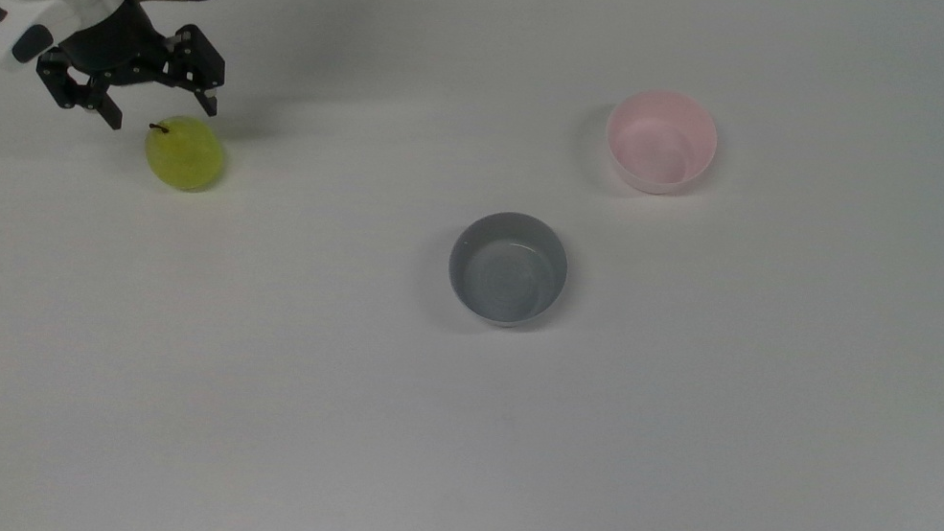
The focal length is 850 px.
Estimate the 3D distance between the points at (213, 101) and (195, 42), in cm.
8.0
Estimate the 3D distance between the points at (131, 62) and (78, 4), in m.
0.107
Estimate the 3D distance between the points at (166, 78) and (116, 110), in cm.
10.0
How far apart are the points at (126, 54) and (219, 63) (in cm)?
9.5
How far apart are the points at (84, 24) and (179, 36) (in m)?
0.095
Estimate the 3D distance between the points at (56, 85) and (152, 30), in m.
0.111
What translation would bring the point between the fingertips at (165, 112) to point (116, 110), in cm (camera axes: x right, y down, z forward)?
-4.4, -0.1, -0.8
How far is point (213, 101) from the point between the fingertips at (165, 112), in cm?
5.7
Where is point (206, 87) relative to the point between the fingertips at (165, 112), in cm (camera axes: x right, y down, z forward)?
5.5, -1.9, -3.5
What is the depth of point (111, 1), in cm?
67.2
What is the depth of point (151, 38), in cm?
73.9
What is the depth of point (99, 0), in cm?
66.1
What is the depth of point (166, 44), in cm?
75.3
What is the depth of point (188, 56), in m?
0.756
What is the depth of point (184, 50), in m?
0.749
